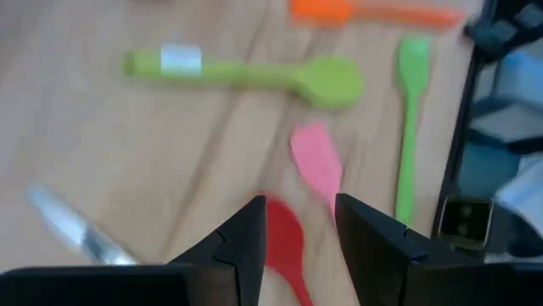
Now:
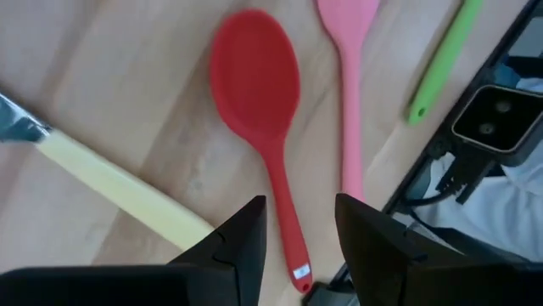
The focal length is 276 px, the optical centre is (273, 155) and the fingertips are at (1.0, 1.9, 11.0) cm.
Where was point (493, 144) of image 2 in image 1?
[470, 237]
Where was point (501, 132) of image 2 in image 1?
[472, 229]
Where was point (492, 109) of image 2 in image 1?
[460, 214]
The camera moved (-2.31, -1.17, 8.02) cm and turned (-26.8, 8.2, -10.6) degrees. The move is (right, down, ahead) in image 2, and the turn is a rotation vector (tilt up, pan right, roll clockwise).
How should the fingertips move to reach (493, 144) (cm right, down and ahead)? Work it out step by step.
Match in image 1: (470, 237)
Lens distortion: small
With the camera's turn undone = (470, 237) rotated by (26.8, -8.2, 10.6) degrees = (403, 132)
Disparity in x = 403 - 493 = -90 px
Pixels from centre = 403 - 273 = 130 px
Depth = (focal length * move right - pixels from centre * move ahead) / disparity = (276 * (-2.31) - 130 * 8.02) / (-90) = (-637.56 - 1042.6) / (-90) = -1680.16 / (-90) = 18.7 cm
Right of the camera: about 15.1 cm
Down from the camera: about -0.8 cm
From the fingertips = (right, down, depth) - fingertips = (15.1, -0.8, 18.7) - (1.0, 1.9, 11.0) = (14.1, -2.7, 7.7) cm
Between the fingers? no
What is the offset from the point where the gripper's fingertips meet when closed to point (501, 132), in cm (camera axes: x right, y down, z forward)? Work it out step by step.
Match in image 1: (472, 229)
Lens distortion: small
With the camera's turn undone = (472, 229) rotated by (26.8, -8.2, 10.6) degrees = (408, 125)
Disparity in x = 408 - 501 = -93 px
Pixels from centre = 408 - 273 = 135 px
Depth = (focal length * move right - pixels from centre * move ahead) / disparity = (276 * (-2.31) - 135 * 8.02) / (-93) = (-637.56 - 1082.7) / (-93) = -1720.26 / (-93) = 18.5 cm
Right of the camera: about 15.5 cm
Down from the camera: about -1.6 cm
From the fingertips = (right, down, depth) - fingertips = (15.5, -1.6, 18.5) - (1.0, 1.9, 11.0) = (14.5, -3.5, 7.5) cm
Between the fingers? no
